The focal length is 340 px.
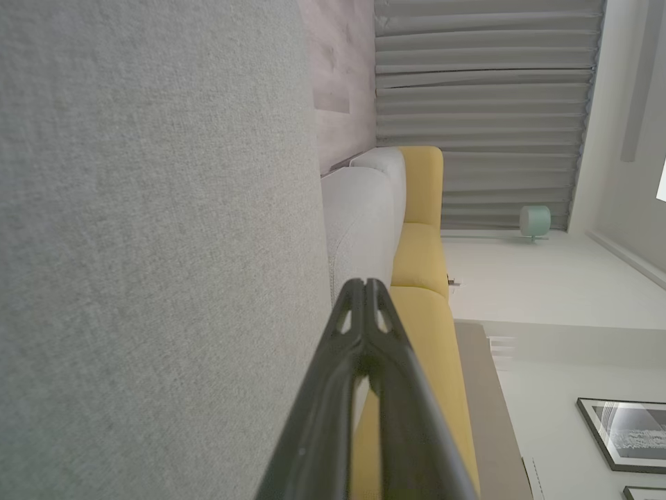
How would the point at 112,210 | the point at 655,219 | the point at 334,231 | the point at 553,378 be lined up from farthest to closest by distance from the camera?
the point at 655,219 → the point at 553,378 → the point at 334,231 → the point at 112,210

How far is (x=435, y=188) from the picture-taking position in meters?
2.740

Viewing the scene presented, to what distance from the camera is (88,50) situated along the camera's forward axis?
129mm

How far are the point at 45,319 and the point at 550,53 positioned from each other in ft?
12.820

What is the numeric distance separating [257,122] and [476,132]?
3544 millimetres

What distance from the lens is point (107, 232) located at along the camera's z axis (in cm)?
13.5

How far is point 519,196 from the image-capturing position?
340.7 centimetres

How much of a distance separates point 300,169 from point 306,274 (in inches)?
4.03

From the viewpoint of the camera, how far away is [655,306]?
6.258 ft

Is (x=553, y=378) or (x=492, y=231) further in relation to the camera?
(x=492, y=231)

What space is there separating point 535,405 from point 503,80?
112.18 inches

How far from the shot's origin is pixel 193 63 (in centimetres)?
18.3

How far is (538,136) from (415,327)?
2824 millimetres

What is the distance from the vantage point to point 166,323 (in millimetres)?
162

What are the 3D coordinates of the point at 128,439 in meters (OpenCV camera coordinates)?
(-0.085, 0.079, 0.143)

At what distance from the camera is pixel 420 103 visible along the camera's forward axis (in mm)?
3320

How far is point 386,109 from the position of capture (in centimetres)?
341.0

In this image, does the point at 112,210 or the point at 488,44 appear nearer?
the point at 112,210

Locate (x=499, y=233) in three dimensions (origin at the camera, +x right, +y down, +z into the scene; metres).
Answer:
(1.763, -0.176, 3.476)

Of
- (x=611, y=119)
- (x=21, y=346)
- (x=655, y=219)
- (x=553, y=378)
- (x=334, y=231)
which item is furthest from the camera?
(x=611, y=119)

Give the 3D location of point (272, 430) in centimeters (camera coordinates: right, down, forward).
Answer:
(-4.7, 14.1, 26.2)

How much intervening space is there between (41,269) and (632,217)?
3723 millimetres

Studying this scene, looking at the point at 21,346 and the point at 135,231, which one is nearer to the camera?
the point at 21,346
